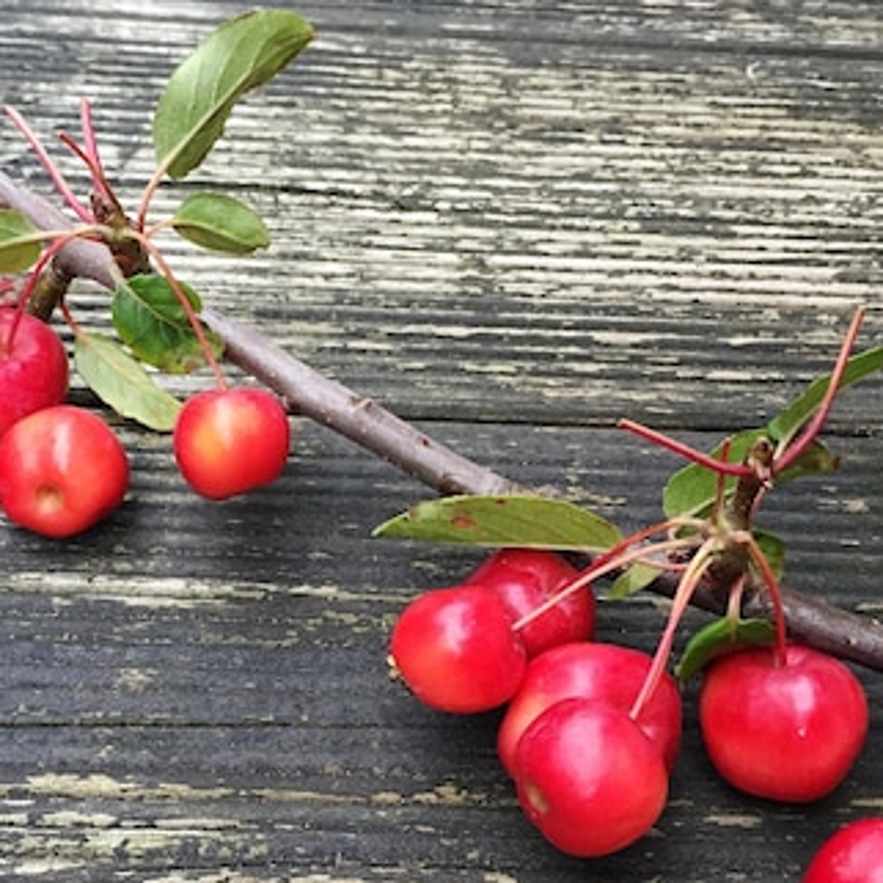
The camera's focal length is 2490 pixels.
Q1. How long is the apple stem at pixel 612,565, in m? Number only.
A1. 0.028

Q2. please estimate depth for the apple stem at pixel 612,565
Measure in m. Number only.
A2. 0.361

